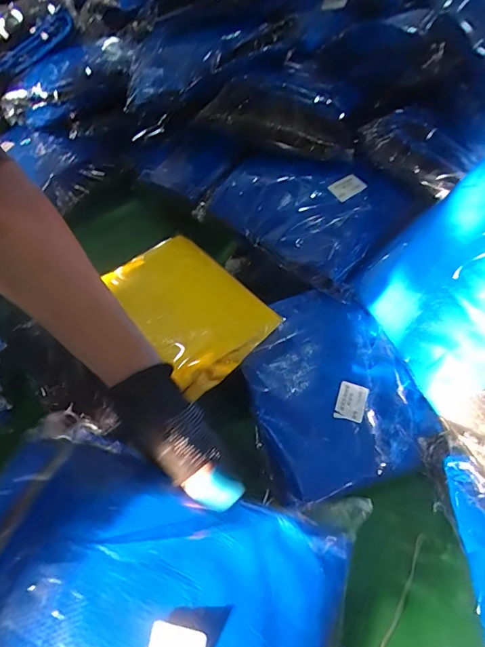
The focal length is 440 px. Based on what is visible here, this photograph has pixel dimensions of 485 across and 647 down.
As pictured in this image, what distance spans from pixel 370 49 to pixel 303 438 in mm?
525

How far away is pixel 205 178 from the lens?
658mm

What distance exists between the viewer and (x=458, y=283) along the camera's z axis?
428 millimetres

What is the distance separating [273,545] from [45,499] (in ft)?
0.52

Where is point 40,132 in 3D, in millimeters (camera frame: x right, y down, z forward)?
(-366, -346, 794)

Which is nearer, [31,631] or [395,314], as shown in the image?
[31,631]

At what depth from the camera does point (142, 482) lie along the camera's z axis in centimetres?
31.1

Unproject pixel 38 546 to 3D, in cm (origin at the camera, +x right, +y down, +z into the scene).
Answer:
(-13.0, 14.2, 27.9)

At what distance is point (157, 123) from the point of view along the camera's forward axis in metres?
0.70

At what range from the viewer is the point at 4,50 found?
75.5cm

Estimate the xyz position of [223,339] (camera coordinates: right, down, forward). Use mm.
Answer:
(-20, 17, 476)

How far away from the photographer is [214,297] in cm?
50.2

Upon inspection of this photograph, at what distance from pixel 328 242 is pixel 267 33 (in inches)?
10.32

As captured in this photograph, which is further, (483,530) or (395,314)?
(395,314)

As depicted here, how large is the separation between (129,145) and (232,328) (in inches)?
17.40

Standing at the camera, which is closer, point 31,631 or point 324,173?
point 31,631

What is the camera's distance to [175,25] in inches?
22.86

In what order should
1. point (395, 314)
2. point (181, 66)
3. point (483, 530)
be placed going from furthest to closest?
point (181, 66)
point (395, 314)
point (483, 530)

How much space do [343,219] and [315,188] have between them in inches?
2.12

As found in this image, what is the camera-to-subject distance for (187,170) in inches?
26.72

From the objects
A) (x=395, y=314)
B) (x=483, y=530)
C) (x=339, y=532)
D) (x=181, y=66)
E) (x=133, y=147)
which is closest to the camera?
(x=339, y=532)

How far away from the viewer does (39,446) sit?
0.33m

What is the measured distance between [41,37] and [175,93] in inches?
14.25
